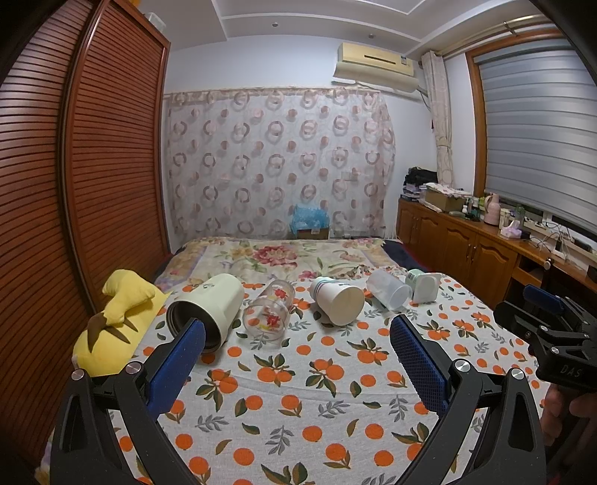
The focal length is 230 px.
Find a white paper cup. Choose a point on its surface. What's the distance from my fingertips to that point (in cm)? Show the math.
Where the fingertips would meet: at (297, 313), depth: about 13.1 cm
White paper cup: at (340, 300), depth: about 35.1 cm
Forward = object depth - fingertip depth = 35.1 - 13.1 = 22.0 cm
Right of the fingertips: about 6.7 cm
Down from the fingertips: about 3.8 cm
Total distance = sqrt(forward^2 + right^2 + down^2) = sqrt(22.0^2 + 6.7^2 + 3.8^2) = 23.3 cm
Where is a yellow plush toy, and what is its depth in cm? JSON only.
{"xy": [111, 339], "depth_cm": 37.2}
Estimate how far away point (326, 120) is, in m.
1.961
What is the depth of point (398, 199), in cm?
231.3
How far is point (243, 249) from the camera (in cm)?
142.8
